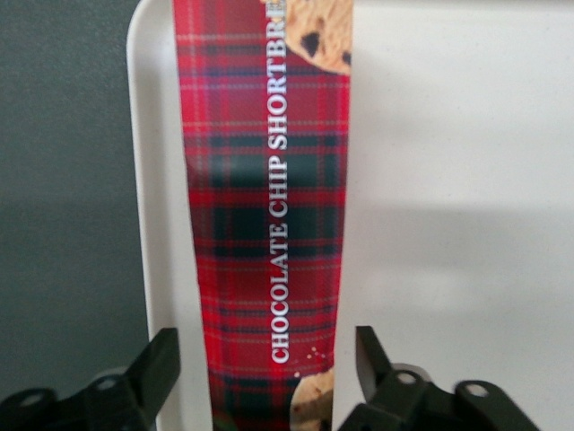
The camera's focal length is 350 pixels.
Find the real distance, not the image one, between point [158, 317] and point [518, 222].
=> approximately 0.191 metres
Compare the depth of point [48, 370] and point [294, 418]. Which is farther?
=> point [48, 370]
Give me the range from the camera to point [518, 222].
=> approximately 0.175 metres
